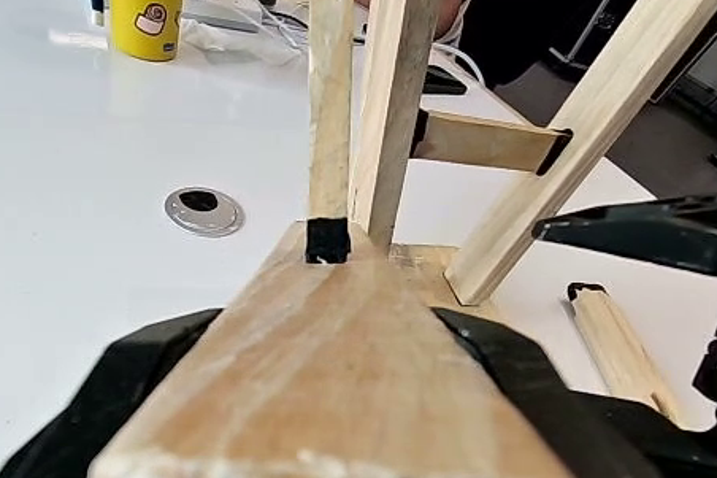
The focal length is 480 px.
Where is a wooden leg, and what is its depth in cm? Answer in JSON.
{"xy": [678, 2], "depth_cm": 23.0}
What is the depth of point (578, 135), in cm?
27.9
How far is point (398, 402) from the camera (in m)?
0.061
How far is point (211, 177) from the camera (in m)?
0.414
